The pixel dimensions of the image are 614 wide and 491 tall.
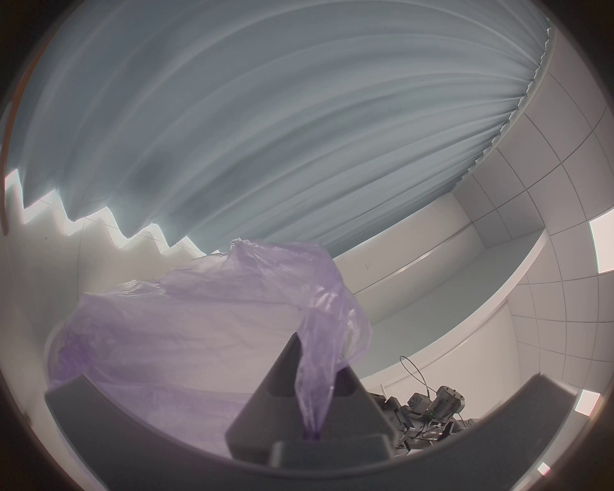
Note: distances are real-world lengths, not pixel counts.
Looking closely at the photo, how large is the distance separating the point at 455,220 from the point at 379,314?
183.1 cm

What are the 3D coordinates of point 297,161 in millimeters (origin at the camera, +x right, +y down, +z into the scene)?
(-32, -290, 534)

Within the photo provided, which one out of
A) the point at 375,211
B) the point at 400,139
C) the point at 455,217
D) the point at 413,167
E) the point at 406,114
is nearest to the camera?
the point at 406,114

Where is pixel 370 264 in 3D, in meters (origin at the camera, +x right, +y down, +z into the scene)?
(0.854, 0.255, 2.139)

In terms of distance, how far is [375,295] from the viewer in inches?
81.96

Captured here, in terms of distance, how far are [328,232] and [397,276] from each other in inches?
55.22

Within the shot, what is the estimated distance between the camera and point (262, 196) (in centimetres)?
63.7

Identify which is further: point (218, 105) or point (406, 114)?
point (406, 114)

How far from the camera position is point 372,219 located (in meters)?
1.463

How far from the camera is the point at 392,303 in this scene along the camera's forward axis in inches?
79.87

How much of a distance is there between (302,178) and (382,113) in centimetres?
39.7

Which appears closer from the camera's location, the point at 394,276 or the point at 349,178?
the point at 349,178

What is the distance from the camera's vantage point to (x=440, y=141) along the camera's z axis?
2.406 ft

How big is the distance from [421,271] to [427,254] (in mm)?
253

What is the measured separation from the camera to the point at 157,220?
1.711 feet

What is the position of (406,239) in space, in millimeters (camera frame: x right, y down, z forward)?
(1387, -83, 2089)

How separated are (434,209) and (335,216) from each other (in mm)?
1977

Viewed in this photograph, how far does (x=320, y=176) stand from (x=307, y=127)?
0.741 feet

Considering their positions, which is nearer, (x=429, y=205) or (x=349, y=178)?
(x=349, y=178)

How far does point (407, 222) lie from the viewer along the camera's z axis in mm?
2100

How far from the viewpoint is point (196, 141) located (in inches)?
12.82

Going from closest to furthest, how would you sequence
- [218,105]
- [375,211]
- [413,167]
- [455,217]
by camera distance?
[218,105] < [413,167] < [375,211] < [455,217]

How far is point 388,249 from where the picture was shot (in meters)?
2.118
